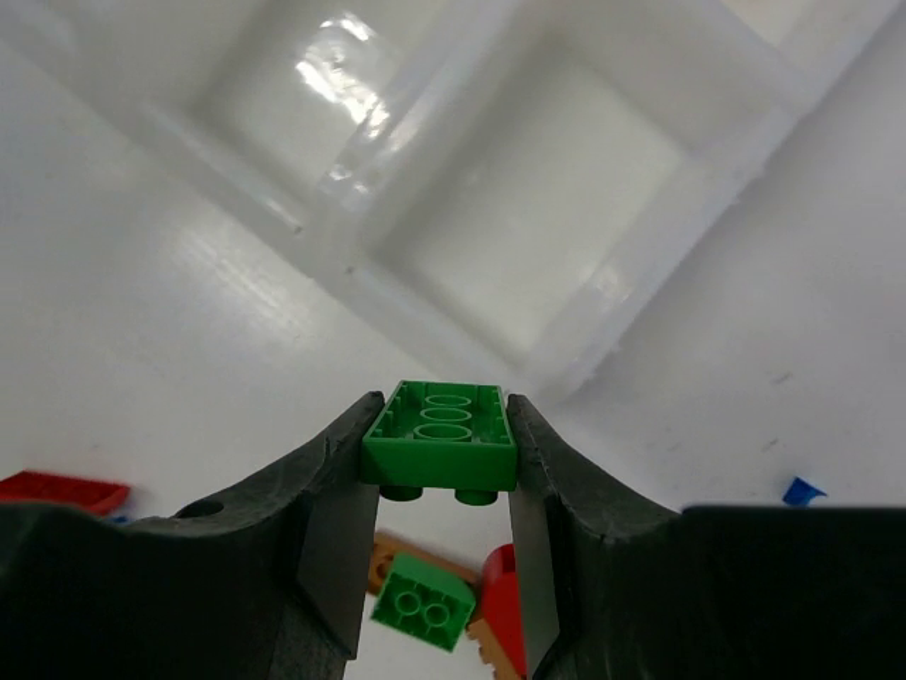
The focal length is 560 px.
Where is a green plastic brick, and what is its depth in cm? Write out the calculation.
Pixel: (426, 602)
Endpoints: (384, 584), (468, 619)
Size in the image = sqrt((468 - 384)**2 + (619 - 584)**2) = 91 px
Actual size ~ 4.7 cm
Depth = focal length * actual size / size in the image = 560 * 4.7 / 91 = 28.9 cm
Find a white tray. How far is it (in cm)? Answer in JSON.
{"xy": [491, 173], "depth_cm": 28.7}
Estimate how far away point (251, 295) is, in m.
0.301
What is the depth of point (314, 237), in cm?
24.0
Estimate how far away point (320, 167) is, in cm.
28.9
